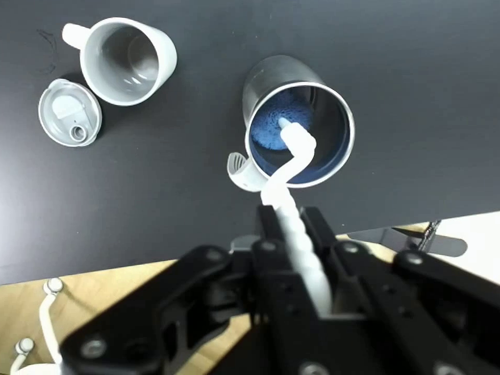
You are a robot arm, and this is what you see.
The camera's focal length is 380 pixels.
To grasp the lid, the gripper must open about 9.0 centimetres.
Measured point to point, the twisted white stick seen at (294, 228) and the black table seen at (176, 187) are 44.1 centimetres apart.
